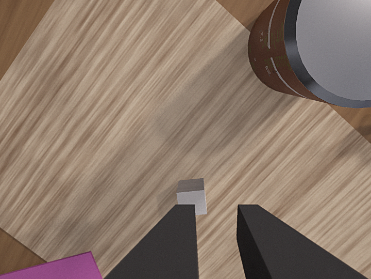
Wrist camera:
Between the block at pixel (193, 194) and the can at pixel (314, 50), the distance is 6 in.
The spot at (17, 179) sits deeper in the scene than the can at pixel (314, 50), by 6 in.
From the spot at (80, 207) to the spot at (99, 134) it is 3 in.
